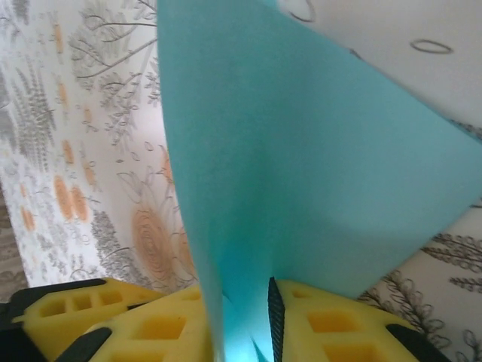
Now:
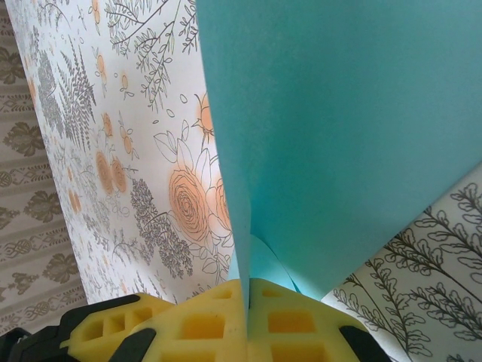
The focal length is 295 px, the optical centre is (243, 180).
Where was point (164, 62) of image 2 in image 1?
[130, 108]
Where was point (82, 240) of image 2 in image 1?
[35, 259]
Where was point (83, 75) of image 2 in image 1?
[42, 98]
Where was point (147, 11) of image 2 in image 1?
[114, 57]
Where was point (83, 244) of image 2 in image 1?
[37, 264]
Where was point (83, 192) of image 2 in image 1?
[38, 212]
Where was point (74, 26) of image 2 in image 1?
[33, 47]
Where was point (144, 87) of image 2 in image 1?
[109, 126]
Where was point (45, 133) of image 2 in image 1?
out of view
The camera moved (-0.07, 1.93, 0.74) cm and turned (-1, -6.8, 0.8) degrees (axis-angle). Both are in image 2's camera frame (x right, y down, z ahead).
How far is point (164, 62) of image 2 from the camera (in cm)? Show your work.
In image 1: (130, 108)
Lens distortion: small
Without the rotation = (130, 108) rotated by (1, 6.8, -0.8) degrees = (167, 107)
Shift in y = 107 − 62 = 45 px
Pixels from centre = 107 − 180 = -73 px
Depth = (focal length × move down − pixels from centre × move ahead) / shift = (295 × 1.93 − (-73) × 0.74) / 45 = (569.35 − (-54.02)) / 45 = 623.37 / 45 = 13.9 cm
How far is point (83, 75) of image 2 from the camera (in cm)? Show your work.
In image 1: (42, 98)
Lens distortion: small
Without the rotation = (42, 98) rotated by (1, 6.8, -0.8) degrees = (88, 101)
Shift in y = 101 − 75 = 26 px
Pixels from centre = 101 − 180 = -79 px
Depth = (focal length × move down − pixels from centre × move ahead) / shift = (295 × 1.93 − (-79) × 0.74) / 26 = (569.35 − (-58.46)) / 26 = 627.81 / 26 = 24.1 cm
